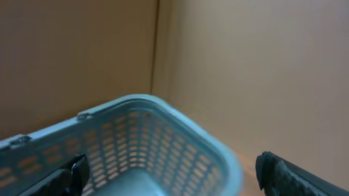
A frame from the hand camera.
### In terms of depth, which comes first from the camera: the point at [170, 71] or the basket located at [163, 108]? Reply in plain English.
Closer: the basket located at [163, 108]

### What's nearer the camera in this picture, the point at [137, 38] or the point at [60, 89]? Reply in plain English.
The point at [60, 89] is the nearer one.

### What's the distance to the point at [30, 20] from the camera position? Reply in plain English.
The camera is 403 mm from the point at [30, 20].

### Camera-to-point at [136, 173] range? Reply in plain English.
About 526 mm.

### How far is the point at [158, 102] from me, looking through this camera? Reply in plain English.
Close to 424 mm.

